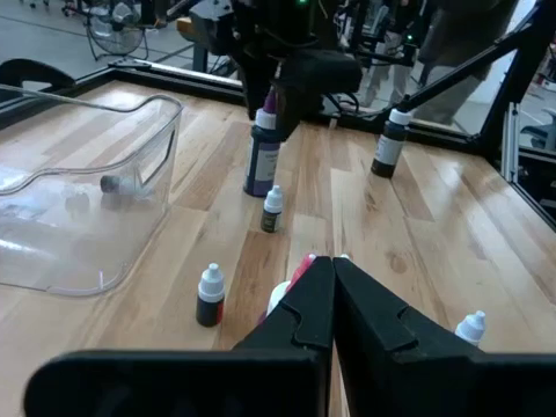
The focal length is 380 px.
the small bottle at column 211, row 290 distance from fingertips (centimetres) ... 16.1
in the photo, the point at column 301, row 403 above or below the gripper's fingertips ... below
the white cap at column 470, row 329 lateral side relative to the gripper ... right
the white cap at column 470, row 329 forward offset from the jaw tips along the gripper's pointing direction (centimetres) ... 12.1
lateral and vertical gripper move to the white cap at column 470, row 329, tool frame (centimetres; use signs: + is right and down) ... (10.7, 11.1)
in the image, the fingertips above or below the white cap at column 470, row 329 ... above
